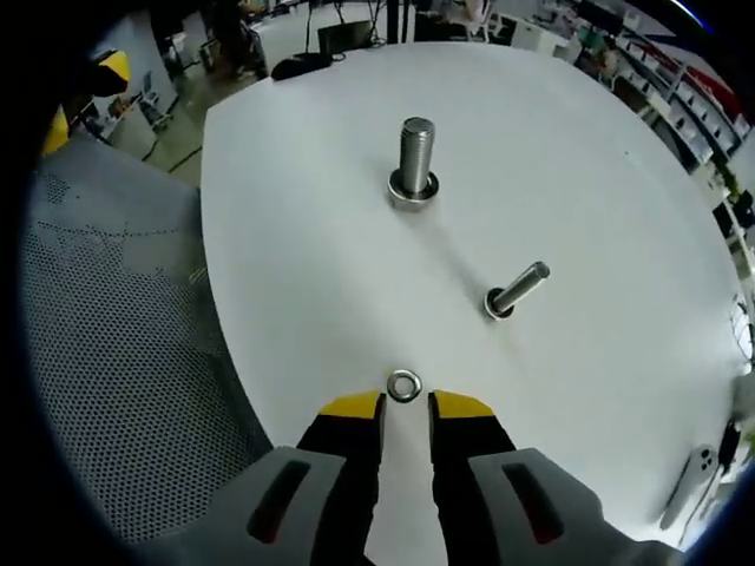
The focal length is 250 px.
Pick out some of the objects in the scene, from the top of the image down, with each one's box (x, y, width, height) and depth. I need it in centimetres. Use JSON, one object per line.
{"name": "silver metal bolt", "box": [388, 117, 51, 94], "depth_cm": 15.7}
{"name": "silver metal bolt", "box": [485, 262, 66, 59], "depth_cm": 13.5}
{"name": "silver metal nut", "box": [387, 369, 35, 34], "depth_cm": 13.6}

